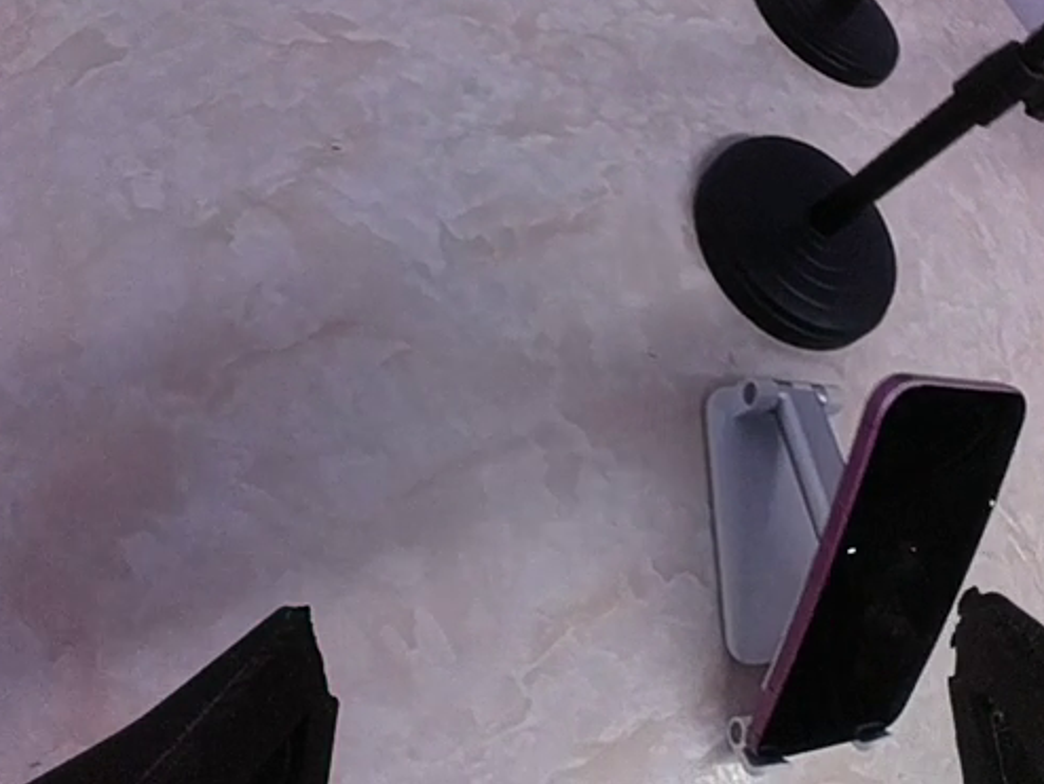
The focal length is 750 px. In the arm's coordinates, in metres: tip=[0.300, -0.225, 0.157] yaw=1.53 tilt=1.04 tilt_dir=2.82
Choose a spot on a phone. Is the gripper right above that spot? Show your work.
Phone: at (935, 440)
Where the gripper would land: (442, 659)
Error right in the image ≈ 0.124 m
Error up in the image ≈ 0.058 m
Image right, in the arm's axes = (cos(yaw), sin(yaw)) = (cos(1.53), sin(1.53)) = (0.041, 0.999)
Image up, in the arm's axes = (-sin(yaw), cos(yaw)) = (-0.999, 0.041)
Move = error right × image right + error up × image up = 0.124 × (0.041, 0.999) + 0.058 × (-0.999, 0.041) = (-0.053, 0.126) m
New position = tip + move = (0.300, -0.225) + (-0.053, 0.126) = (0.247, -0.099) m
Length of the move = √((-0.053)² + 0.126²) = 0.137 m
Lined up (within 0.02 m)? 0.137 ≥ 0.02, so no
